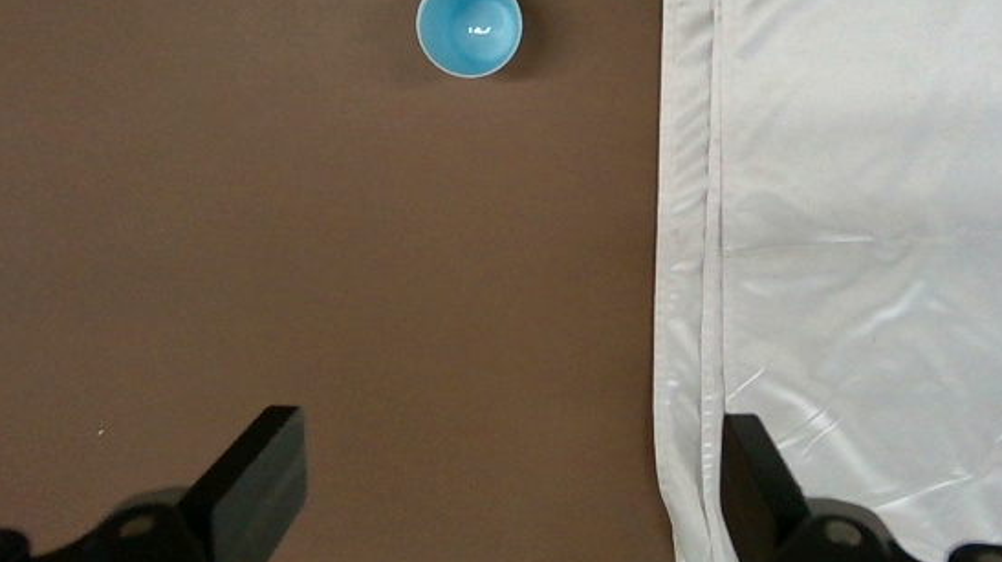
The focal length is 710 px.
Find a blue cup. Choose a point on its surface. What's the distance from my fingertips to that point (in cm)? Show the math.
Where the fingertips would meet: at (514, 446), depth ≈ 16.4 cm
Blue cup: at (469, 15), depth ≈ 57.6 cm
Forward = object depth - fingertip depth = 57.6 - 16.4 = 41.2 cm
Right of the fingertips ≈ -6.2 cm
Down from the fingertips ≈ -19.4 cm
Straight-line distance = √(forward² + right² + down²) = √(41.2² + (-6.2)² + (-19.4)²) = 46.0 cm
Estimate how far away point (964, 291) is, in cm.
61.1
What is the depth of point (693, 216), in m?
0.602
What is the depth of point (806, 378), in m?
0.623
